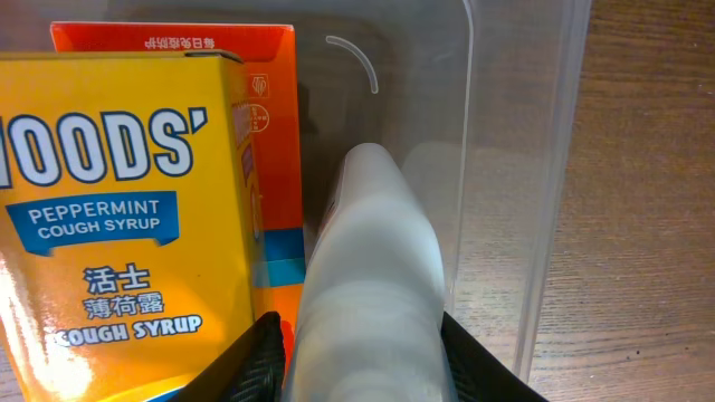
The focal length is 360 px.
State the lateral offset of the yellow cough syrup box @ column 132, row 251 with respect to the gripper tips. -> 4.8 centimeters left.
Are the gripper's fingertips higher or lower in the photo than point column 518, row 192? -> Lower.
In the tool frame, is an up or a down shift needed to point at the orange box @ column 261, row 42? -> Up.
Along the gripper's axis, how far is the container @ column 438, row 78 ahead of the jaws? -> 10.6 centimeters.
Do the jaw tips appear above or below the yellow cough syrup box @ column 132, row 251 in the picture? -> Below.
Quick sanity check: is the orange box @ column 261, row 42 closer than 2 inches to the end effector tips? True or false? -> False.
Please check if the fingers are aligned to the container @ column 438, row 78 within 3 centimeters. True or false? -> False.
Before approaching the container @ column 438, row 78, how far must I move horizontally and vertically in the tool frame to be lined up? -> 3.8 centimeters right, 4.9 centimeters up.
